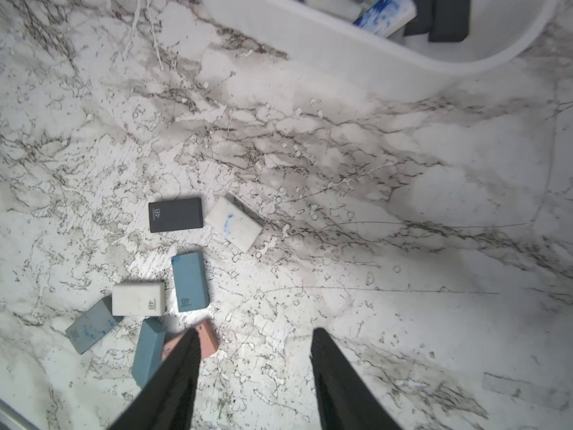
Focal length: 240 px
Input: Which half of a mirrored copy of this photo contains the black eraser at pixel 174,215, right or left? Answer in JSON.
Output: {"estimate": "right"}
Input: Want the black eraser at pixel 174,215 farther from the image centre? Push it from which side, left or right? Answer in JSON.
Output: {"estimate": "right"}
